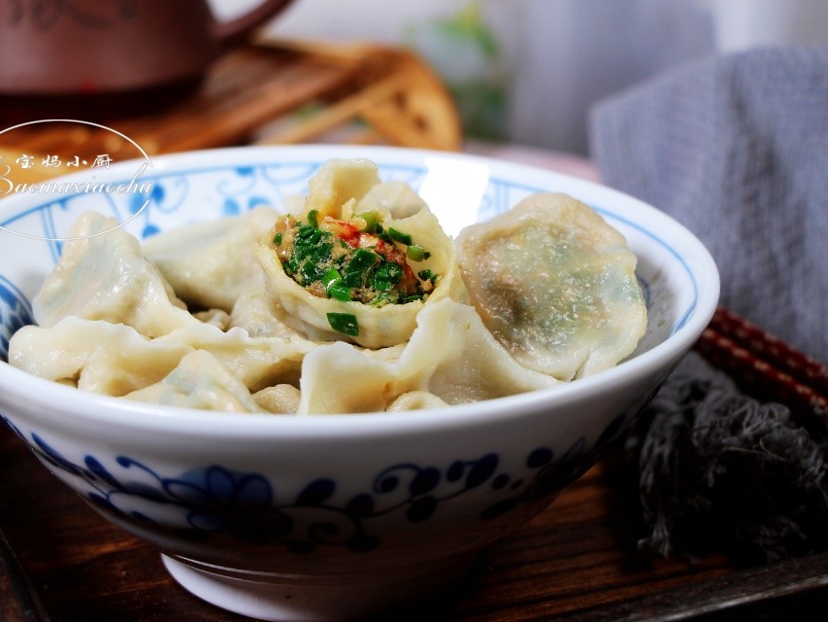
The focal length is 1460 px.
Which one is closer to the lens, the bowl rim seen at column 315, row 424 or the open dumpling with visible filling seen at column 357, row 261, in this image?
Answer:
the bowl rim
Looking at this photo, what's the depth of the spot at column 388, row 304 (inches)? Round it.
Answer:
13 inches
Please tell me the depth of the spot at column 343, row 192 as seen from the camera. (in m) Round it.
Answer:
0.37 meters
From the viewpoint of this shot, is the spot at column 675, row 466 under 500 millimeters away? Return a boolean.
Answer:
true
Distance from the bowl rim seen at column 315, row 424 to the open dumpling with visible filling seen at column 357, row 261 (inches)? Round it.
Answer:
3 inches
